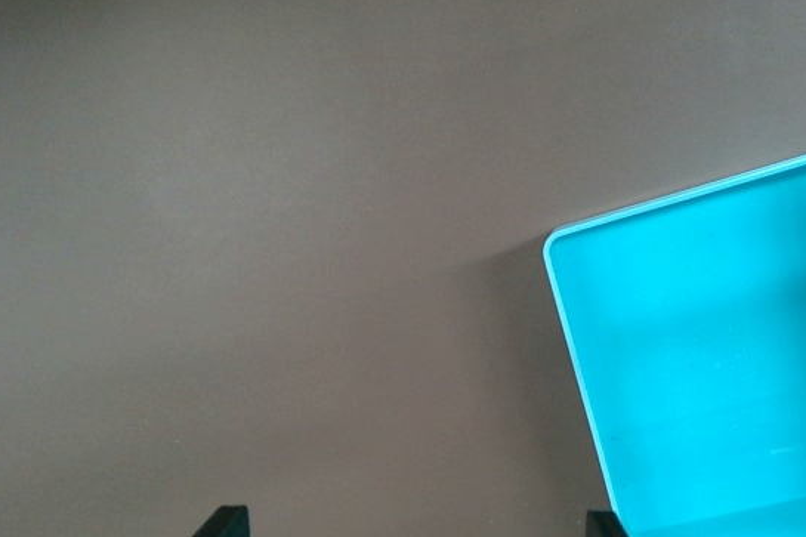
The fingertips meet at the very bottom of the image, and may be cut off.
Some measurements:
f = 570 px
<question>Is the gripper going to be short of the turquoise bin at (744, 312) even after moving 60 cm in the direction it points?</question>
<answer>No.</answer>
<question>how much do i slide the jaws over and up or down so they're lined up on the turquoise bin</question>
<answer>Right: 25.4 cm and up: 2.4 cm.</answer>
